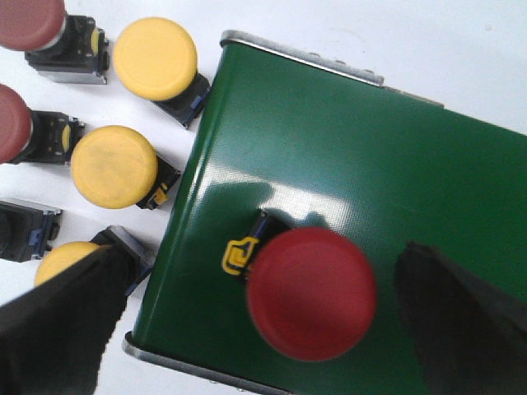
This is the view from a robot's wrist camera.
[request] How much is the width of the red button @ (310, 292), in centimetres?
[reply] 4.6 cm.
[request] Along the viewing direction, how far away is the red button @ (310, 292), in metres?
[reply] 0.139 m.
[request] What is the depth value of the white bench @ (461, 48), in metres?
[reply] 0.274 m.
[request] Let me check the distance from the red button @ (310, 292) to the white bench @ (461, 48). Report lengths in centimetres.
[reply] 21.9 cm.
